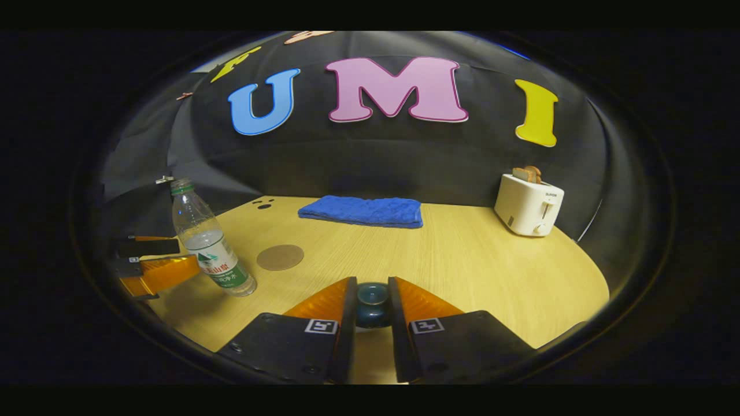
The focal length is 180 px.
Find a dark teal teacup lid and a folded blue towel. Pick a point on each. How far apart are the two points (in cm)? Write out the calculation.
Dark teal teacup lid: at (373, 301), depth ≈ 11.5 cm
Folded blue towel: at (361, 211), depth ≈ 49.2 cm
Difference across the image ≈ 10.3 cm
Depth difference = 49.2 − 11.5 = 37.7 cm
Straight-line distance = √(difference across the image² + depth difference²) = √(10.3² + 37.7²) = 39.1 cm
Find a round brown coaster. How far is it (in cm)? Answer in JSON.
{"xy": [281, 257], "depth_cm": 30.4}
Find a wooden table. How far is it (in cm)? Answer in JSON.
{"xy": [463, 254], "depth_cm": 30.8}
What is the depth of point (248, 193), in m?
0.640
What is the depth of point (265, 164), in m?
0.552
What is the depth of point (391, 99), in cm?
34.3
